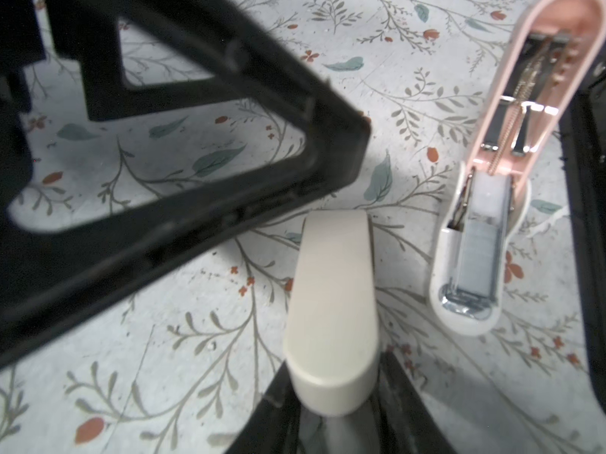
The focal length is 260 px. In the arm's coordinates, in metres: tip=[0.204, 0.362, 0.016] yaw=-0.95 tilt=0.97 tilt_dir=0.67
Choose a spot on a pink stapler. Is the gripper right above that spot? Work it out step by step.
Pink stapler: at (563, 29)
Where the gripper would land: (338, 366)
Error right in the image ≈ 0.073 m
Error up in the image ≈ 0.081 m
Image right, in the arm's axes = (cos(yaw), sin(yaw)) = (cos(-0.95), sin(-0.95)) = (0.582, -0.813)
Image up, in the arm's axes = (-sin(yaw), cos(yaw)) = (0.813, 0.582)
Move = error right × image right + error up × image up = 0.073 × (0.582, -0.813) + 0.081 × (0.813, 0.582) = (0.108, -0.012) m
Goal = tip + move = (0.204, 0.362) + (0.108, -0.012) = (0.312, 0.350) m
Length of the move = √(0.108² + (-0.012)²) = 0.109 m
Lined up (within 0.02 m)? 0.109 ≥ 0.02, so no
